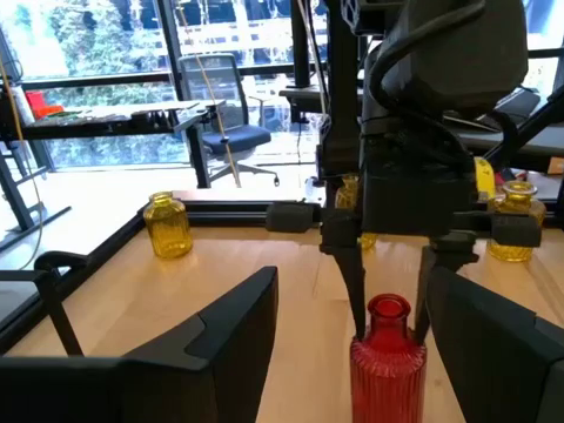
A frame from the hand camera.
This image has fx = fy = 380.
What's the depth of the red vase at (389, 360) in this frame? about 10.4 in
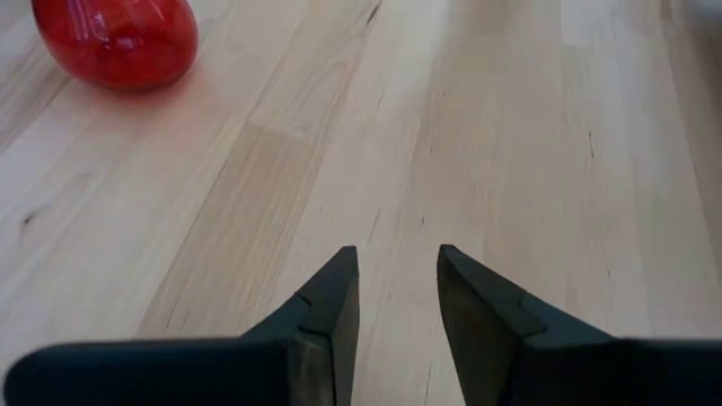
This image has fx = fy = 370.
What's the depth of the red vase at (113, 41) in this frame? about 6.8 in
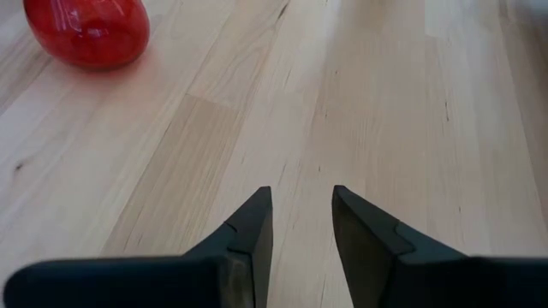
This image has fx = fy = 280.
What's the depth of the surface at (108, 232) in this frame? about 6.0 in
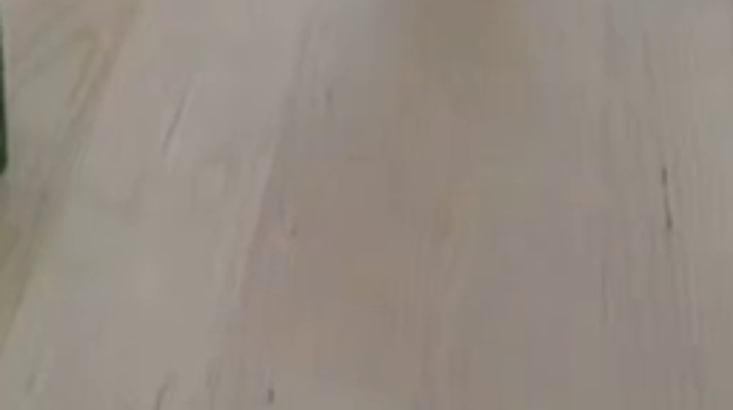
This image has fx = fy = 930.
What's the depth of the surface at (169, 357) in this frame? about 8.1 in
